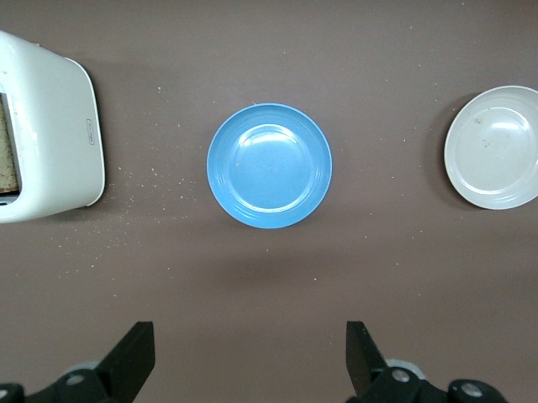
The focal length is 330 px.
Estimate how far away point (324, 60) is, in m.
0.518
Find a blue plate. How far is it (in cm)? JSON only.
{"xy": [270, 161], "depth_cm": 53.4}
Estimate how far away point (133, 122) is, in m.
0.525
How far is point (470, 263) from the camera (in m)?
0.582
